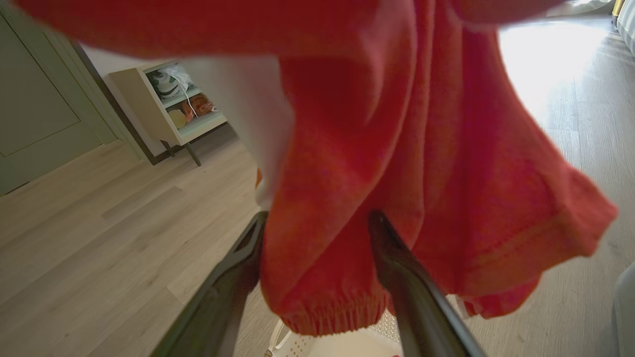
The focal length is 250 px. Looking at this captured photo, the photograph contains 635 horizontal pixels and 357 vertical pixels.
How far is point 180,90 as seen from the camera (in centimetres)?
122.4

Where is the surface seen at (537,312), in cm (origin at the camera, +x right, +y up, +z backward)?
(42.4, -25.9, -45.6)

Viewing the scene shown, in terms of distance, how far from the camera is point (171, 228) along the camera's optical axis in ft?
2.904

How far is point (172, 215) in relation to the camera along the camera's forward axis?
3.114 feet

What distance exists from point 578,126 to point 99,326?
5.460 feet

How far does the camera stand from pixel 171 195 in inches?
41.97

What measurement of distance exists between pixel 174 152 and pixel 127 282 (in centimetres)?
86.3

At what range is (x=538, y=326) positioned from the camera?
1.441 feet

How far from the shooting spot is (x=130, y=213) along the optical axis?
3.362ft

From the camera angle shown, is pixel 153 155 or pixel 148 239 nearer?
pixel 148 239

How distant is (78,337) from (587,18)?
3731mm

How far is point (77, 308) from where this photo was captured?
700 millimetres

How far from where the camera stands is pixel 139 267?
30.49 inches

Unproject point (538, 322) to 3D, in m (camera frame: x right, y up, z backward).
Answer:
(0.415, -0.271, -0.444)

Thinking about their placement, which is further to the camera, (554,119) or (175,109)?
(175,109)

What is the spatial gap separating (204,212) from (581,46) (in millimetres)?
2390

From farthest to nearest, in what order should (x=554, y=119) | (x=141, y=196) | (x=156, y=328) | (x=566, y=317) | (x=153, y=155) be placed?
(x=153, y=155) → (x=141, y=196) → (x=554, y=119) → (x=156, y=328) → (x=566, y=317)

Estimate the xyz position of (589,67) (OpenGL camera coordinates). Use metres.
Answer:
(1.441, 0.585, -1.230)

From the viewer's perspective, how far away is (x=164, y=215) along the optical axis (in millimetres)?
961

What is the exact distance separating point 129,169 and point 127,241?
690 millimetres

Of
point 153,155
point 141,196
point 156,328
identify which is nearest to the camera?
point 156,328

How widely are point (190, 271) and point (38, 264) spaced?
2.392ft

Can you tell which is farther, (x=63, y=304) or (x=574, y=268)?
(x=63, y=304)
